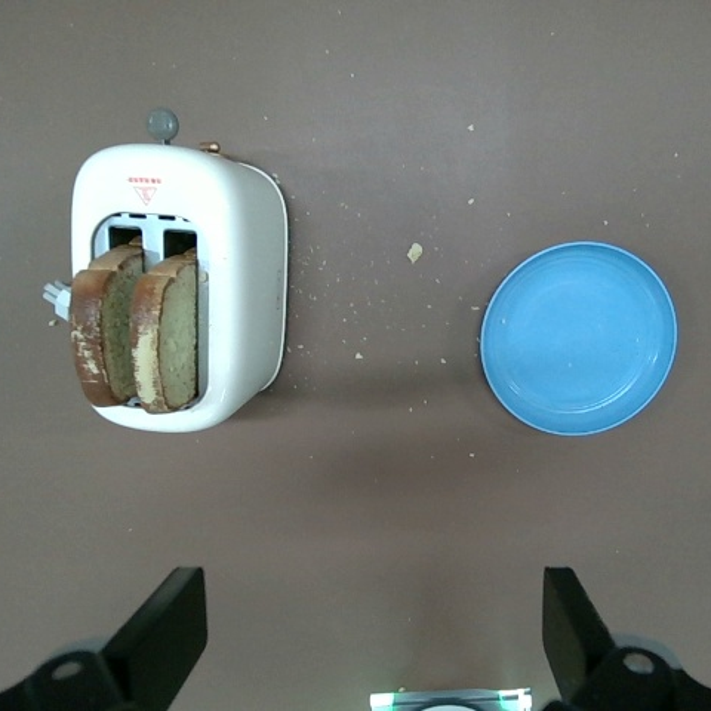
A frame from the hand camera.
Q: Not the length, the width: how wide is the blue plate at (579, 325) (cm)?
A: 19.6 cm
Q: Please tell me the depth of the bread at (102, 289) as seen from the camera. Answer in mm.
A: 368 mm
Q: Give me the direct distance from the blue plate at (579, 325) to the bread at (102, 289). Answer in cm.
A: 43.6 cm
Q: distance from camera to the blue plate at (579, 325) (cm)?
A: 59.3 cm
